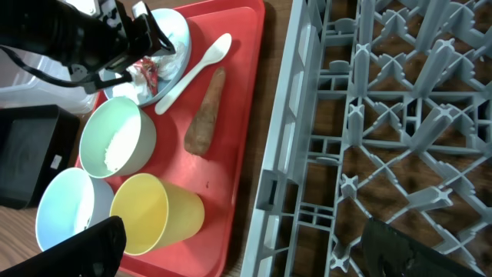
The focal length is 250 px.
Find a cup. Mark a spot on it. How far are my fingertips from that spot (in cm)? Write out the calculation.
Where the fingertips would meet: at (243, 229), depth ~ 9.5 cm
Cup: at (154, 211), depth ~ 29.4 cm
Ahead = object depth - fingertip depth = 29.4 - 9.5 = 19.9 cm
Right of the fingertips ~ -10.6 cm
Down from the fingertips ~ 5.3 cm
Straight-line distance = sqrt(ahead**2 + right**2 + down**2) = sqrt(19.9**2 + (-10.6)**2 + 5.3**2) = 23.2 cm
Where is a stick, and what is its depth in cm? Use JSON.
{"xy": [205, 122], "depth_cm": 31.1}
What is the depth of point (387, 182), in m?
0.24
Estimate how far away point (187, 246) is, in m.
0.30
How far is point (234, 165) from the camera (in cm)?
30.4
